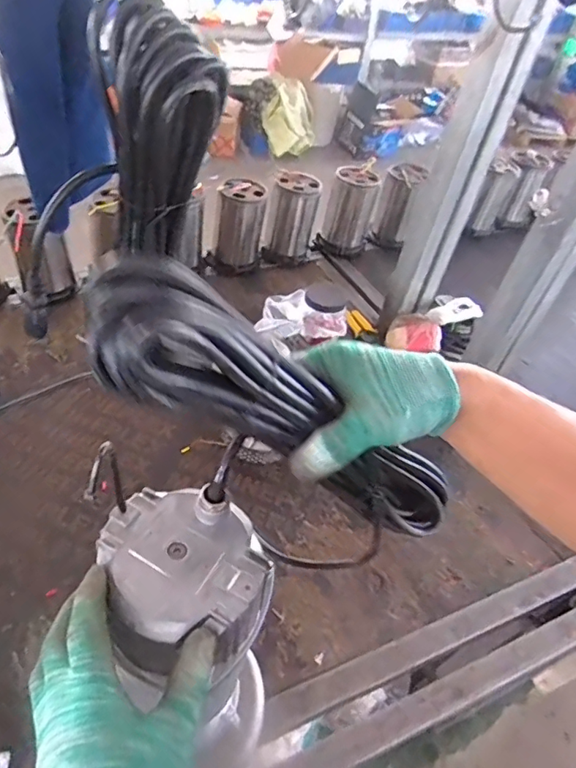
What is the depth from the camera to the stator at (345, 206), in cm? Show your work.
Edges: (362, 166), (338, 256)
Physical span parallel to the image plane: about 25.6 cm
Span in pixels = sqrt((362 - 338)^2 + (256 - 166)^2) = 93 px
Focal length: about 510 px
Distance = focal length * physical span / span in pixels = 510 * 25.6 / 93 = 140.4 cm
